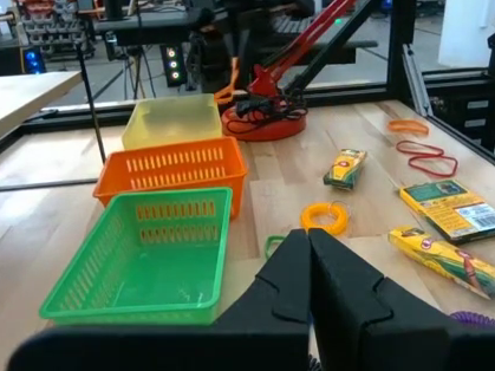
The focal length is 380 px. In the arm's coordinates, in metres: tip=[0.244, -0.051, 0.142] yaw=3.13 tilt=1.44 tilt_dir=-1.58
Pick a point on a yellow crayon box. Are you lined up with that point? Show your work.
Yellow crayon box: pixel (437, 254)
Going straight down, the gripper lands: below the image
Error right in the image ~ 0.117 m
Error up in the image ~ 0.162 m
Image right, in the arm's axes = (cos(yaw), sin(yaw)) = (cos(3.13), sin(3.13)) = (-1.000, 0.012)
Image up, in the arm's axes = (-sin(yaw), cos(yaw)) = (-0.012, -1.000)
Move = error right * image right + error up * image up = 0.117 * (-1.000, 0.012) + 0.162 * (-0.012, -1.000) = (-0.119, -0.161) m
New position = tip + move = (0.244, -0.051) + (-0.119, -0.161) = (0.125, -0.212) m
Distance to move = sqrt((-0.119)**2 + (-0.161)**2) = 0.200 m
Lined up (within 0.02 m)? 0.200 >= 0.02, so no
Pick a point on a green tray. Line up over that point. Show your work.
Green tray: pixel (143, 274)
Going straight down, the gripper lands: below the image
Error right in the image ~ -0.138 m
Error up in the image ~ 0.177 m
Image right, in the arm's axes = (cos(yaw), sin(yaw)) = (cos(3.13), sin(3.13)) = (-1.000, 0.012)
Image up, in the arm's axes = (-sin(yaw), cos(yaw)) = (-0.012, -1.000)
Move = error right * image right + error up * image up = -0.138 * (-1.000, 0.012) + 0.177 * (-0.012, -1.000) = (0.136, -0.179) m
New position = tip + move = (0.244, -0.051) + (0.136, -0.179) = (0.380, -0.230) m
Distance to move = sqrt(0.136**2 + (-0.179)**2) = 0.225 m
Lined up before the move (within 0.02 m)? 0.225 >= 0.02, so no
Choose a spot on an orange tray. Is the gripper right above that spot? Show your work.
Orange tray: pixel (195, 164)
Going straight down, the gripper lands: below the image
Error right in the image ~ -0.116 m
Error up in the image ~ 0.342 m
Image right, in the arm's axes = (cos(yaw), sin(yaw)) = (cos(3.13), sin(3.13)) = (-1.000, 0.012)
Image up, in the arm's axes = (-sin(yaw), cos(yaw)) = (-0.012, -1.000)
Move = error right * image right + error up * image up = -0.116 * (-1.000, 0.012) + 0.342 * (-0.012, -1.000) = (0.112, -0.343) m
New position = tip + move = (0.244, -0.051) + (0.112, -0.343) = (0.356, -0.394) m
Distance to move = sqrt(0.112**2 + (-0.343)**2) = 0.361 m
Lined up (within 0.02 m)? 0.361 >= 0.02, so no
